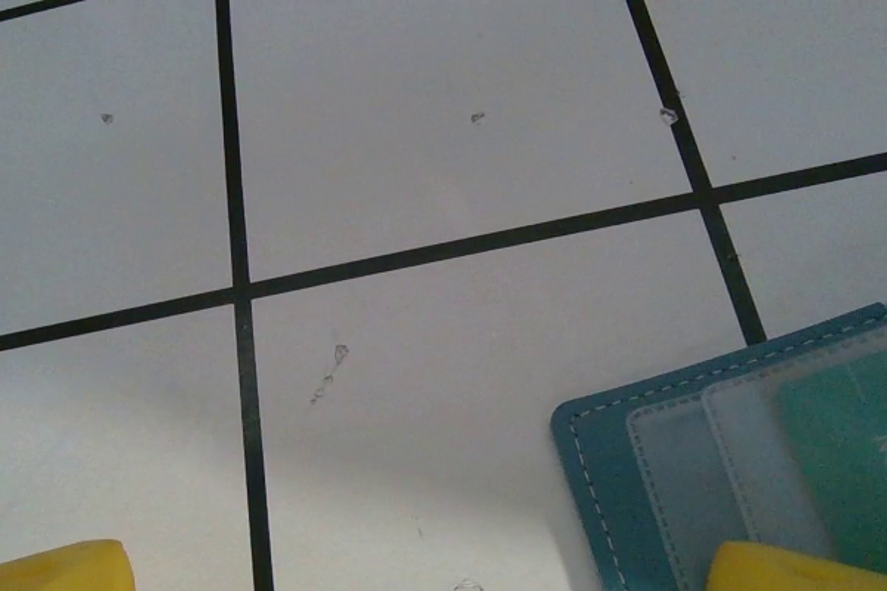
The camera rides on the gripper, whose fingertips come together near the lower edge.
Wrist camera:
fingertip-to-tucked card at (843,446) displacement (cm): right by 7, up by 1, forward by 2
